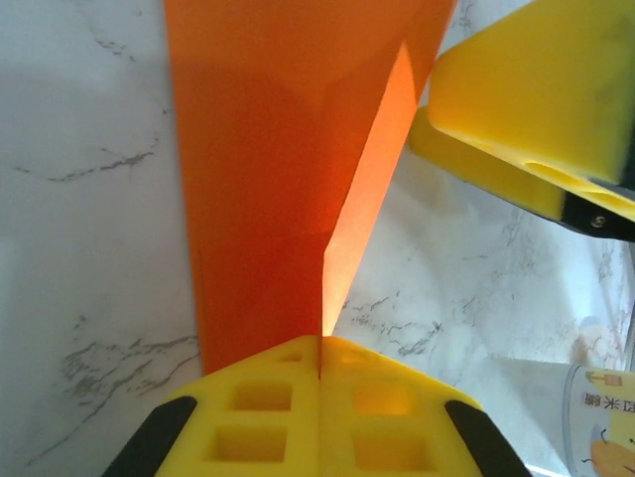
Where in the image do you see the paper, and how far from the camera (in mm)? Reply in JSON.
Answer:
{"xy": [268, 180], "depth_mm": 98}

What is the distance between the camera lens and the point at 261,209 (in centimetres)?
9.6

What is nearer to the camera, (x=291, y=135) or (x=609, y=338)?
(x=291, y=135)

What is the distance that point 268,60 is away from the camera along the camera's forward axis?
97 mm

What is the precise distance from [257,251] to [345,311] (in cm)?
3.5

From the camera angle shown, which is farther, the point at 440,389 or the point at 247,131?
the point at 247,131

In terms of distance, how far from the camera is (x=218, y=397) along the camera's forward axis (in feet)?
0.208

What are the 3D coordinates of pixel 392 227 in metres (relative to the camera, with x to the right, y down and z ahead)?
(0.026, -0.003, 0.135)

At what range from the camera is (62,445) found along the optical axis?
6.4 cm

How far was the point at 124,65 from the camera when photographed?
0.077 metres

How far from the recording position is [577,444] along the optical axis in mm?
236

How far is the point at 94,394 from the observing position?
68mm

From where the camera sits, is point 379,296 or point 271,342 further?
point 379,296

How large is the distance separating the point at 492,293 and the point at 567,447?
135 mm

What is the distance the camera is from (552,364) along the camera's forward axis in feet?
0.784

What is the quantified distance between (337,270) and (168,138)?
0.056m

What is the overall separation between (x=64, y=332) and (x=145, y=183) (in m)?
0.031

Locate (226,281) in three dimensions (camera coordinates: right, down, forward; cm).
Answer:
(-2.0, 1.0, 8.9)
